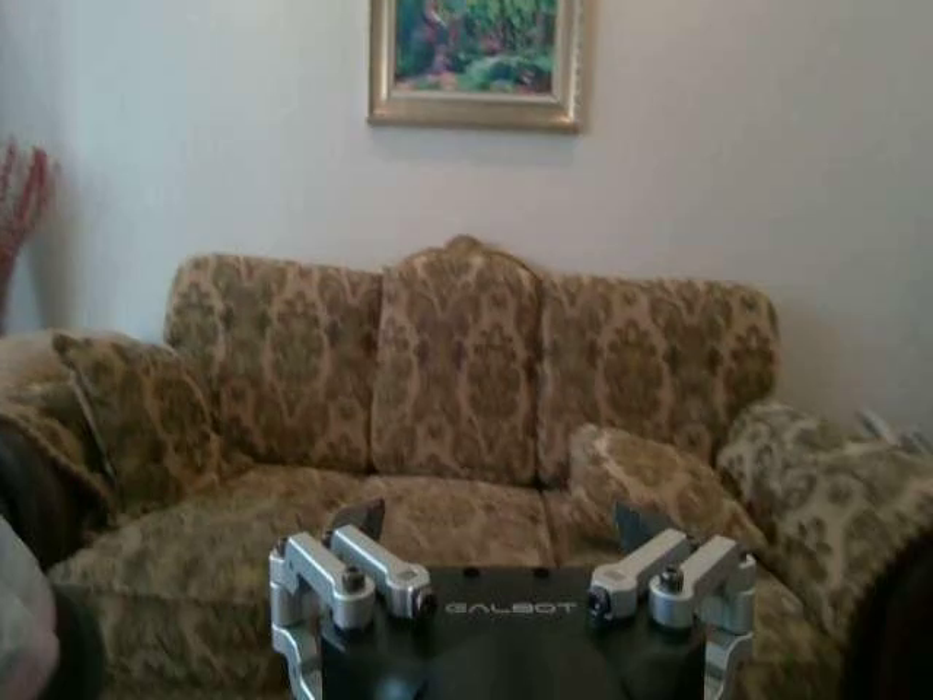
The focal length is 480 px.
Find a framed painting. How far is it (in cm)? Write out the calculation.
Pixel: (487, 64)
Edge pixels: (371, 63), (581, 66)
Size in pixels = √((581 − 371)² + (66 − 63)²) = 210 px
Actual size ≈ 79.4 cm
Distance = focal length × actual size / size in pixels = 480 × 79.4 / 210 = 181.5 cm
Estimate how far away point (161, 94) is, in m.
1.90
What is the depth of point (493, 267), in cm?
160.3
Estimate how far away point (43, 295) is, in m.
1.99
